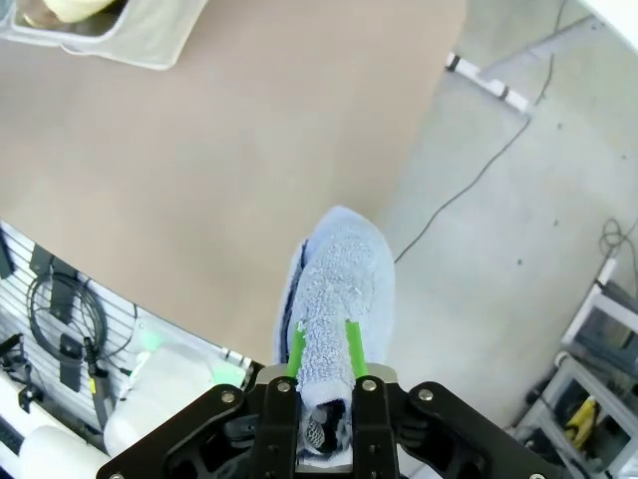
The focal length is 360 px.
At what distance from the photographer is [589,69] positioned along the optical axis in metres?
1.148

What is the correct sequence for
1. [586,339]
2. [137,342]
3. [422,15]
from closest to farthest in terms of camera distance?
[422,15], [137,342], [586,339]

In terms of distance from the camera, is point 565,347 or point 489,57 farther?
point 565,347

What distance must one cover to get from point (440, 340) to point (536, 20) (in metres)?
1.465

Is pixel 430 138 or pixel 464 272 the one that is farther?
pixel 464 272

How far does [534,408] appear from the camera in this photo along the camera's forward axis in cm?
146.0

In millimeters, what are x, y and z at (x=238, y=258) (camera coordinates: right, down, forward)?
(-105, 13, 460)

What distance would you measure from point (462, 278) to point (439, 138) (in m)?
0.565

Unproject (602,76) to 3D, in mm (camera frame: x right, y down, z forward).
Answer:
(1302, -792, 1149)

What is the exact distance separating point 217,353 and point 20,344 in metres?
0.501

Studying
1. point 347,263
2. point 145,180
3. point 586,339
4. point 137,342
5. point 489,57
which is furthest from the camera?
point 586,339

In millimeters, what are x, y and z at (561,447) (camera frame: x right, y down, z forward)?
(1040, 854, 1130)

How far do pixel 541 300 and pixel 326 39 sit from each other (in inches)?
58.82

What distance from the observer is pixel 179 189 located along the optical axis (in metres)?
0.442

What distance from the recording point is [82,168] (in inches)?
17.29

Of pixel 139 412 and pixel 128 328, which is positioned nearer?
pixel 139 412

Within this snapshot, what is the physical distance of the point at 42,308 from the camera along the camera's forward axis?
64.9 cm

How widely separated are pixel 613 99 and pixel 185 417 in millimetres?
1923

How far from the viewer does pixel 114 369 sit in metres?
0.668

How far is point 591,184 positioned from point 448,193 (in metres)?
0.727

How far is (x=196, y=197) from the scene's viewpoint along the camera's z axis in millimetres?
443

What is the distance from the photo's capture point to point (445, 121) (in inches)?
49.11

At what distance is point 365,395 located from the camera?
3.78 inches
